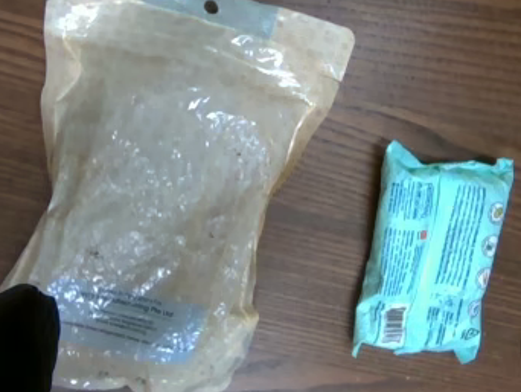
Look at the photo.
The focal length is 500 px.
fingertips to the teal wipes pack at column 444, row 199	20.1 cm
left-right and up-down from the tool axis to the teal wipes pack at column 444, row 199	8.9 cm right, 7.8 cm down
